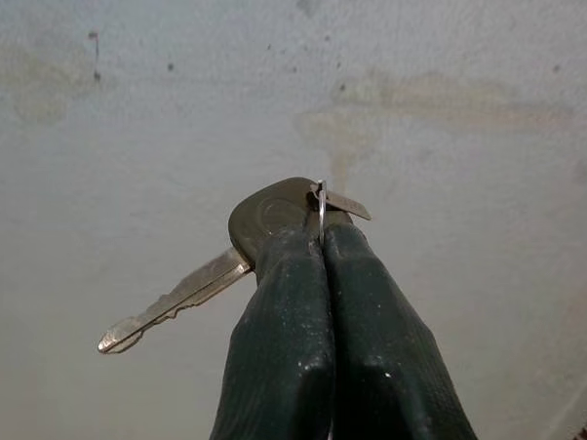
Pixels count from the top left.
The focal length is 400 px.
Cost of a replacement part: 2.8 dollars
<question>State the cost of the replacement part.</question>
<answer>2.8 dollars</answer>
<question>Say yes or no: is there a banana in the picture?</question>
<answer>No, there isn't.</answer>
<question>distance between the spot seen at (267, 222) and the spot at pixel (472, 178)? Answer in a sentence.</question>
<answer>The Euclidean distance from the spot seen at (267, 222) to the spot at pixel (472, 178) measures 0.230 meters.</answer>
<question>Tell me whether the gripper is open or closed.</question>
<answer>The gripper is closed.</answer>
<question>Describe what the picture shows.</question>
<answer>A gripper with two dark fingers is holding a key with a dark head and a metal ring in front of a pale, stained surface.</answer>
